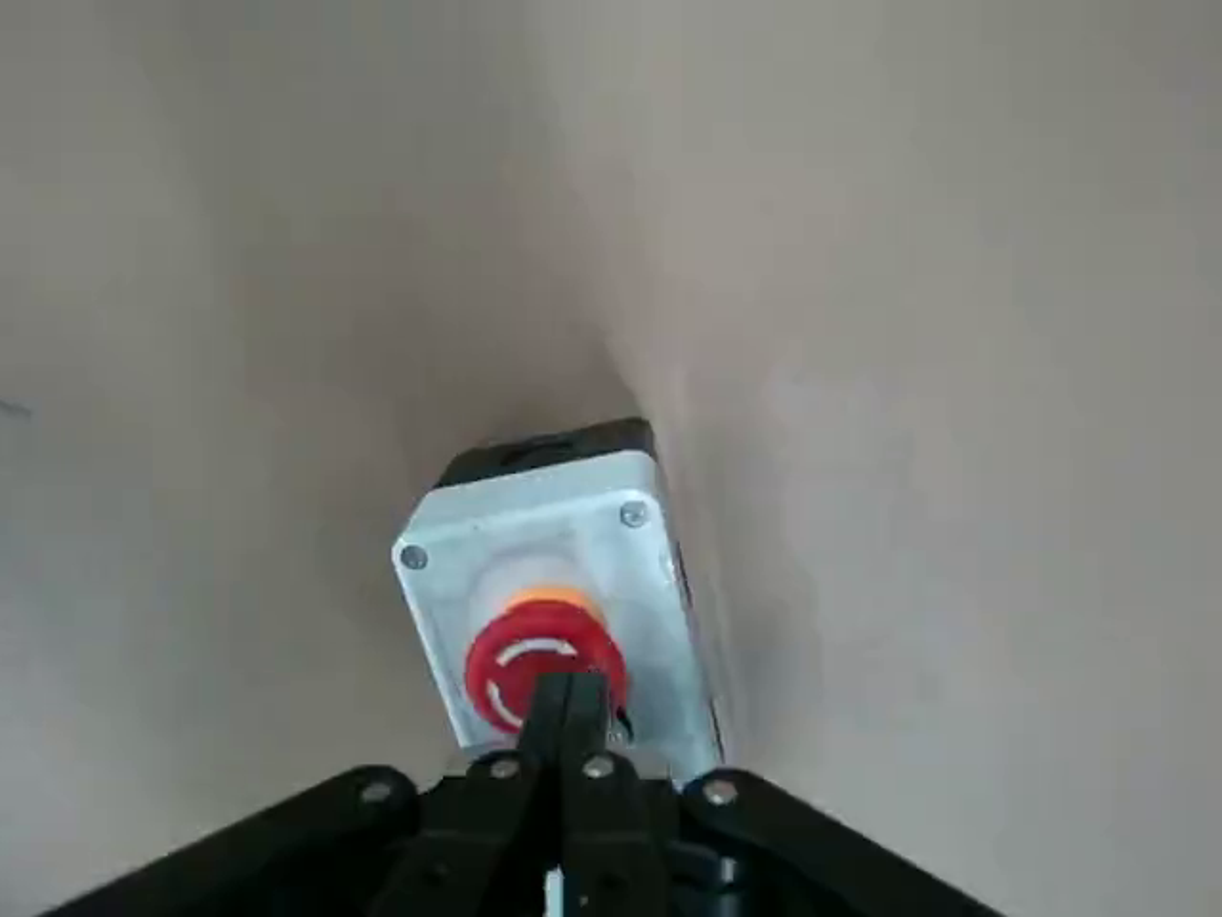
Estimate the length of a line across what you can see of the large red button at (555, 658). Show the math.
Physical span ≈ 3.7 cm
Edge pixels: (465, 673), (619, 648)
Apparent span = √((619 - 465)² + (673 - 648)²) = 156 px
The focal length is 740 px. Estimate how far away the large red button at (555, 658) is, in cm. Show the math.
Distance = focal length × physical span / apparent span = 740 × 3.7 / 156 = 17.6 cm
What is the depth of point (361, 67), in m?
0.212
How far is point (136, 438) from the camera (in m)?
0.253
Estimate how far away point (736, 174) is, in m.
0.219
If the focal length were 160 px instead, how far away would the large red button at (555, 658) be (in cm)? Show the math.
Distance = focal length × physical span / apparent span = 160 × 3.7 / 156 = 3.8 cm
